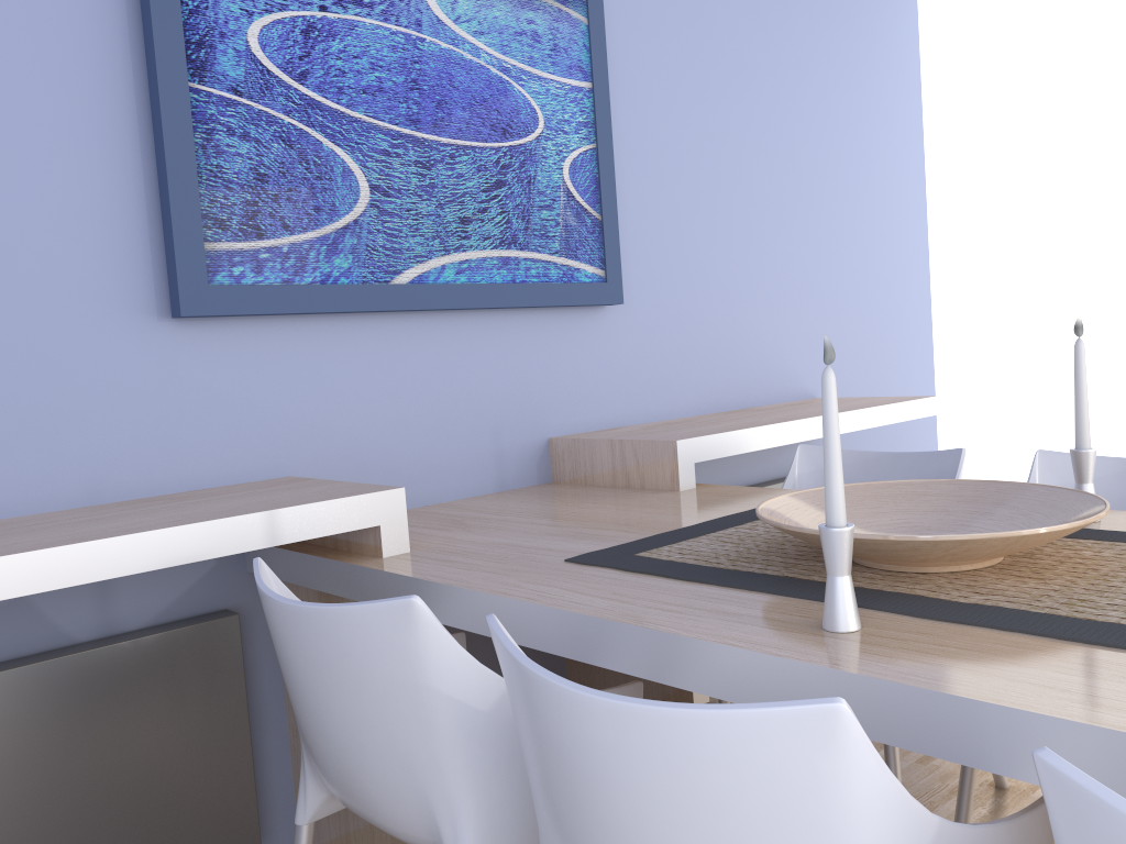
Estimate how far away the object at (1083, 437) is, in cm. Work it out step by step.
Edge pixels: (1075, 322), (1092, 494)
Real span ≈ 29.2 cm
Apparent span = √((1092 - 1075)² + (494 - 322)²) = 173 px
Focal length ≈ 980 px
Distance from the camera = focal length × real span / apparent span = 980 × 29.2 / 173 = 165.4 cm
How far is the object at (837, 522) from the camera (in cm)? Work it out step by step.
Edge pixels: (829, 340), (835, 632)
Real span ≈ 34.3 cm
Apparent span = √((835 - 829)² + (632 - 340)²) = 292 px
Distance from the camera = focal length × real span / apparent span = 980 × 34.3 / 292 = 115.1 cm
